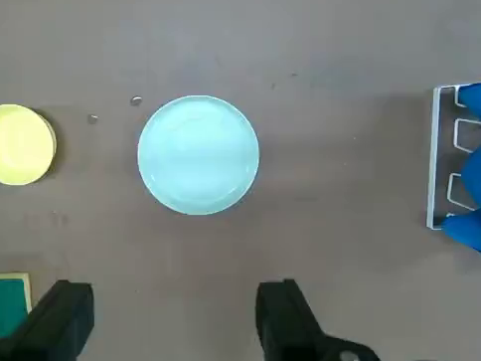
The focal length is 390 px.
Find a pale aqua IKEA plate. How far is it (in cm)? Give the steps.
Location: (197, 150)
Endpoints: (137, 155), (258, 155)
Apparent size = 258 - 137 = 121 px
Actual size ≈ 18.5 cm
Depth = focal length × actual size / apparent size = 390 × 18.5 / 121 = 59.6 cm
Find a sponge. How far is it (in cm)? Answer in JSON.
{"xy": [7, 291], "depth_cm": 62.0}
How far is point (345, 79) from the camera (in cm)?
57.9
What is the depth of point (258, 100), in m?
0.586
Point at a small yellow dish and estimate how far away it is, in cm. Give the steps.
Location: (14, 143)
Endpoints: (14, 104), (14, 184)
Apparent size = 184 - 104 = 80 px
Actual size ≈ 11.8 cm
Depth = focal length × actual size / apparent size = 390 × 11.8 / 80 = 57.5 cm
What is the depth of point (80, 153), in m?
0.603
